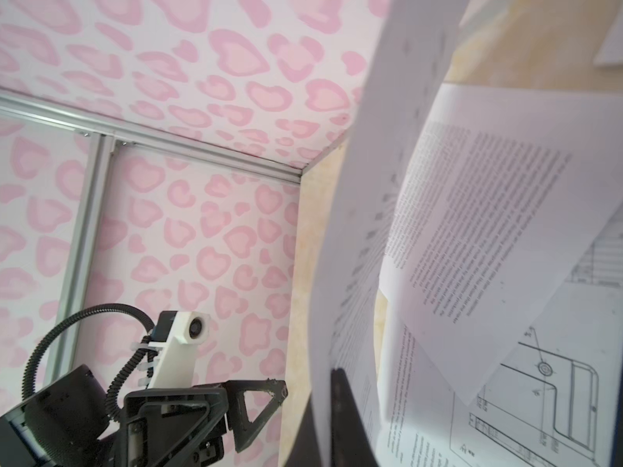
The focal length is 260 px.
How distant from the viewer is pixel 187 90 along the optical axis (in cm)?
42.8

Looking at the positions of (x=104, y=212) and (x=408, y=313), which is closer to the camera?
(x=408, y=313)

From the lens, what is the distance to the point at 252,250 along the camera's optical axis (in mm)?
649

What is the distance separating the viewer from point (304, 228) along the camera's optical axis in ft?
1.855

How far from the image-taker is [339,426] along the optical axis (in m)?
0.066

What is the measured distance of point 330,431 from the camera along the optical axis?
67 mm

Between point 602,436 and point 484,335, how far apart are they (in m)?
0.072

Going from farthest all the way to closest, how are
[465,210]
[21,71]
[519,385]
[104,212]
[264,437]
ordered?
[264,437]
[104,212]
[21,71]
[465,210]
[519,385]

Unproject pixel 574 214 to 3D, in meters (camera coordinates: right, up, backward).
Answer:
(0.160, 0.011, -0.147)

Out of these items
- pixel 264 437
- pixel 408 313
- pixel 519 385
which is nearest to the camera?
pixel 519 385

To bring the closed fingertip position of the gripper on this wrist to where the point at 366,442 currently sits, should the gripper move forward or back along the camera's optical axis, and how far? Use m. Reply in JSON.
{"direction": "back", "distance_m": 0.033}

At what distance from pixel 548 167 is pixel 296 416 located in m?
0.516

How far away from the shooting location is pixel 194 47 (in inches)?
13.49

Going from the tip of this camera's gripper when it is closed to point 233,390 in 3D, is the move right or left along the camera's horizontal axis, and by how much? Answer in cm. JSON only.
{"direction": "left", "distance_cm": 9.1}

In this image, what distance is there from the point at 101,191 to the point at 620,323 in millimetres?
687

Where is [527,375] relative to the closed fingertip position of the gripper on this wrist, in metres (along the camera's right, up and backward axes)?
(0.135, -0.036, -0.066)

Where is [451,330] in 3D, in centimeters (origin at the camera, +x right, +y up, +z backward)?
(12.0, -7.7, -21.3)

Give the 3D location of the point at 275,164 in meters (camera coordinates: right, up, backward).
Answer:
(-0.085, 0.159, -0.653)

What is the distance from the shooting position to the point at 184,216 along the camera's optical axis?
598 mm

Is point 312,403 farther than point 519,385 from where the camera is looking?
No

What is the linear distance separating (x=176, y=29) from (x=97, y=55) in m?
0.144

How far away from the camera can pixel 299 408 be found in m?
0.476

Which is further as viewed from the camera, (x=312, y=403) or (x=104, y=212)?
(x=104, y=212)

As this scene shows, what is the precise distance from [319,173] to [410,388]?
0.380 meters

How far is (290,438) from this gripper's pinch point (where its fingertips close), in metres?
0.511

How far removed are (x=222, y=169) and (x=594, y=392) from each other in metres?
0.658

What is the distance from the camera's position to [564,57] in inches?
6.35
